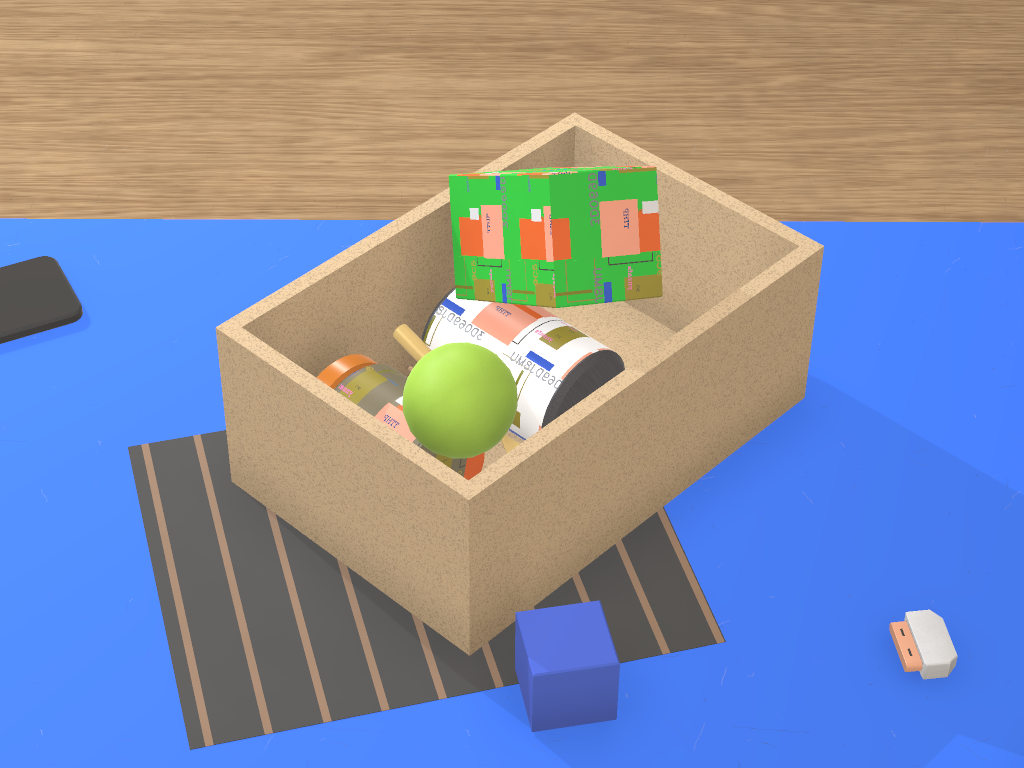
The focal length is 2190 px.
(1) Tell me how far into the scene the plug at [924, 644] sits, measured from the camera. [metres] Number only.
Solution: 1.20
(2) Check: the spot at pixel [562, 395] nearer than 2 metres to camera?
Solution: Yep
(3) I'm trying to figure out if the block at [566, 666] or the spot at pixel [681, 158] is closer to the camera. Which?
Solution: block at [566, 666]
